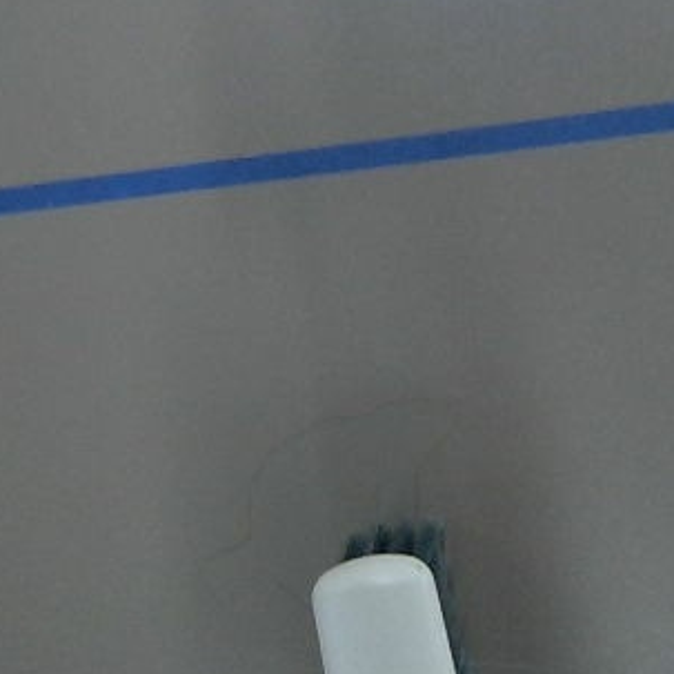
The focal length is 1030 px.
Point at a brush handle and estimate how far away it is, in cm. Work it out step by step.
Pixel: (390, 670)
Edge pixels: (324, 672), (449, 648)
Size in the image = sqrt((449 - 324)^2 + (672 - 648)^2) = 127 px
Real size: about 3.7 cm
Depth = focal length * real size / size in the image = 1030 * 3.7 / 127 = 30.0 cm
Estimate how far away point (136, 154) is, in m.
0.384
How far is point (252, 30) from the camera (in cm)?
38.3
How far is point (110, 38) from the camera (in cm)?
38.9
